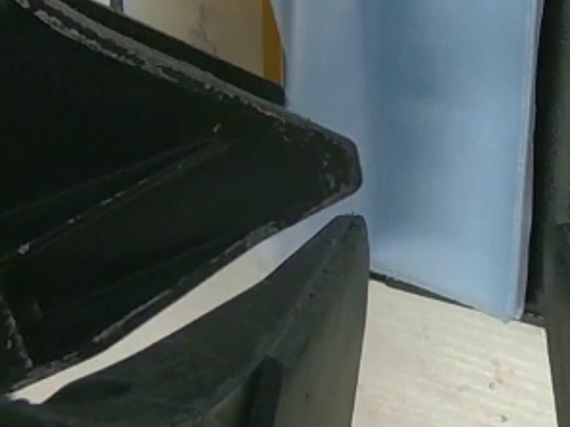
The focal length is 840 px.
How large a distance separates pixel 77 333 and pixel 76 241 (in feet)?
0.05

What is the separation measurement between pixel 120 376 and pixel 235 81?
142 millimetres

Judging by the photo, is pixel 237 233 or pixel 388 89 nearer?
pixel 237 233

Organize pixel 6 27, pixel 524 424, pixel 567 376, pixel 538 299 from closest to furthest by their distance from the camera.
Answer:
pixel 567 376 → pixel 6 27 → pixel 538 299 → pixel 524 424

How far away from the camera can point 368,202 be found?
242 mm

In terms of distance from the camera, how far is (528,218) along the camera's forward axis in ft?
0.69

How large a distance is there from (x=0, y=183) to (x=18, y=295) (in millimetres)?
20

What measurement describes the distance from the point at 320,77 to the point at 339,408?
13.3 centimetres

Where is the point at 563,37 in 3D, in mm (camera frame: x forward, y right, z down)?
(192, 67, -43)

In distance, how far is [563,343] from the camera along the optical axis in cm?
11.6

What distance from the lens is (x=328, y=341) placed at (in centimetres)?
10.7

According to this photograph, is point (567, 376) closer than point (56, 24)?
Yes

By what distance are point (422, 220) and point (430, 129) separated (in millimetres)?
26

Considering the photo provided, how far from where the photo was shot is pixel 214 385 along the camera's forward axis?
0.08m

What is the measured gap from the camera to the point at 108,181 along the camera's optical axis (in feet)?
0.54

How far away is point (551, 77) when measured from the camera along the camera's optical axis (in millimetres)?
198

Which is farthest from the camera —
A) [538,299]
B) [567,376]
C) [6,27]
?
[538,299]

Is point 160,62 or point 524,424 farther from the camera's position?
point 524,424

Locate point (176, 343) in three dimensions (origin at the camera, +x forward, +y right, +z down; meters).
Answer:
(0.095, -0.011, 0.014)

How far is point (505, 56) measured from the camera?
198 mm

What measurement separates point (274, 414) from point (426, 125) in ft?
0.50

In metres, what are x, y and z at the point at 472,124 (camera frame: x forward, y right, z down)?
(0.211, 0.048, -0.023)

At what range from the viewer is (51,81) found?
0.15m
